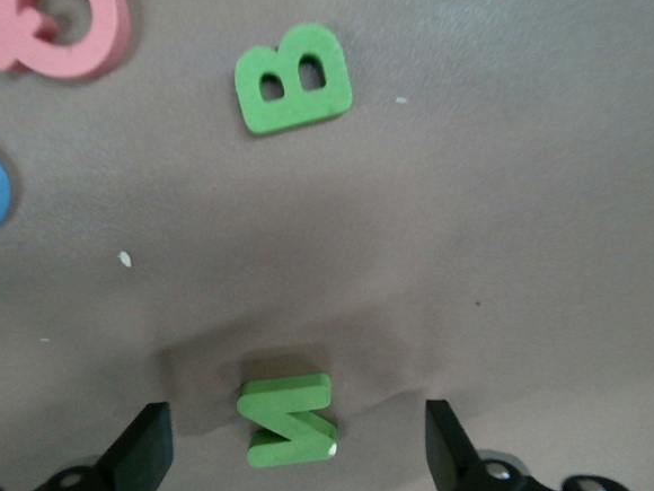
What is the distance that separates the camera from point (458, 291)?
14.5 cm

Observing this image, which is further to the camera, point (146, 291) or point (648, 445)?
point (648, 445)

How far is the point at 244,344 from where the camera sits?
0.482ft

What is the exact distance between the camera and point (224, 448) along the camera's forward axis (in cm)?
15.7

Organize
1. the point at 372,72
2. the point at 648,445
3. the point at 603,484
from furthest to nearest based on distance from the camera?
1. the point at 648,445
2. the point at 372,72
3. the point at 603,484

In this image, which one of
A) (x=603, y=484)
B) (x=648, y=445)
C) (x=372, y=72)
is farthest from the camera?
(x=648, y=445)

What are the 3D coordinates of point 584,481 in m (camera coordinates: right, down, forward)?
(0.058, 0.053, 0.097)

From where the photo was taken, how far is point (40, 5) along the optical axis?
0.390ft

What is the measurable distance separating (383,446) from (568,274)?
3.50 inches

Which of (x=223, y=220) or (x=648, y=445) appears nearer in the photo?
(x=223, y=220)

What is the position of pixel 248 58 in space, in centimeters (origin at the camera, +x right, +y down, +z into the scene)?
(-2.1, -5.1, 11.9)

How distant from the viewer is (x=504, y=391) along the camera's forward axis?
0.508ft

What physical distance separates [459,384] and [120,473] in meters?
0.11

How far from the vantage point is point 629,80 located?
0.13m

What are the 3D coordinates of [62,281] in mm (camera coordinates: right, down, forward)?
(-85, 12, 139)

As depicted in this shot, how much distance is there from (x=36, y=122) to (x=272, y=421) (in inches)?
4.65

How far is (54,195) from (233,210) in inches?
2.15

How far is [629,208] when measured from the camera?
5.50 inches

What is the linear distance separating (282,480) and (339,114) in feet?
0.43

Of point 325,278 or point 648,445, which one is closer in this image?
point 325,278

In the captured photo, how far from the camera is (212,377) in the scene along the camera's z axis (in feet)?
0.49

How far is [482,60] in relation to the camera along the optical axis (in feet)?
0.42
